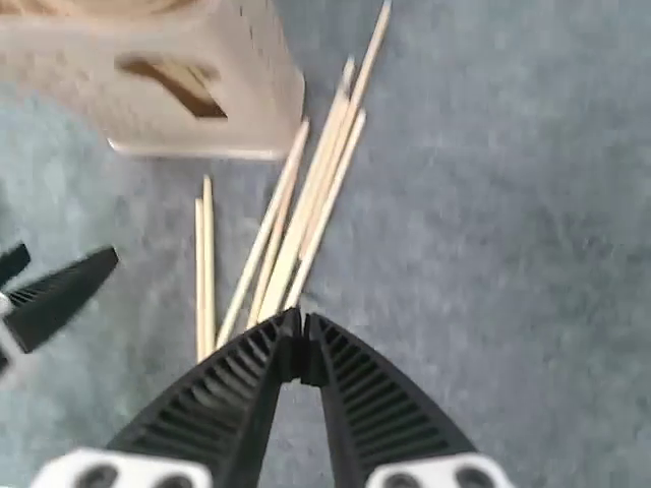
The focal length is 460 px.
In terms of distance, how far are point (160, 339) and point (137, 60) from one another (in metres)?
0.184

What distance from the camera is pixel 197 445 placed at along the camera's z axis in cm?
8.0

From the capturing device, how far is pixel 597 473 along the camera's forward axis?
0.269 m

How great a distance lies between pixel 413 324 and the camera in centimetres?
29.6

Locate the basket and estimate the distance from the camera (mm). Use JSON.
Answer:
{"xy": [173, 92], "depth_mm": 246}

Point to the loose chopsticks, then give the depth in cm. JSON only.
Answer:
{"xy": [305, 219], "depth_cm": 31.1}

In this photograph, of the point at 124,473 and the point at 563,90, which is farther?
the point at 563,90

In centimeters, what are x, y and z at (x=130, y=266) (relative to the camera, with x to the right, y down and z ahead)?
(-14.5, 1.6, 32.5)

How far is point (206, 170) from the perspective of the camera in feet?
1.086

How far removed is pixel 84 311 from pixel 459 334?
0.256 metres

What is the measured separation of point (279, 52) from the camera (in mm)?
272

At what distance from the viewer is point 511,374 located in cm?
28.3

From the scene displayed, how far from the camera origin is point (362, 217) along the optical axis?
312mm

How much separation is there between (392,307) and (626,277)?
14.5 centimetres

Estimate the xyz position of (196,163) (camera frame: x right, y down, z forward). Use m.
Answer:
(-0.101, -0.059, 0.333)

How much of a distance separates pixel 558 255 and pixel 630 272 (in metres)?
0.042

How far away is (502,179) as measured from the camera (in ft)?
0.996

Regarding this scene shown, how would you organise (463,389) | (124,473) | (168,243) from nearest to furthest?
1. (124,473)
2. (463,389)
3. (168,243)

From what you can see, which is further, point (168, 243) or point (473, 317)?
point (168, 243)
